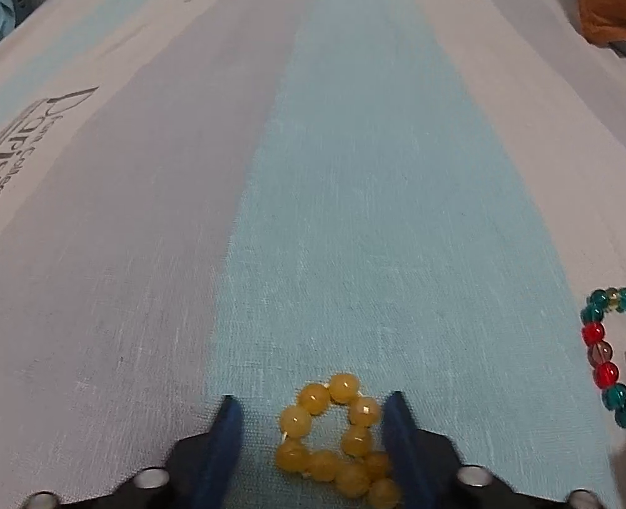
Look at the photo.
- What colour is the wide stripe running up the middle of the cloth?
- The wide middle stripe is light blue.
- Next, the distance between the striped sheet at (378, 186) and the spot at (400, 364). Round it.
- Looks like 9 cm.
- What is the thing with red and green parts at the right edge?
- It is a string of beads, only partly in view.
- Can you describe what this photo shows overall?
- A gripper's two dark fingertips reach in from the bottom of the view, around a small loop of yellowish beads lying on a striped cloth. Another beaded piece in mixed colours is partly visible at the right edge. Printed lettering shows on the cloth at the left, and bits of other things are cut off at the top corners.
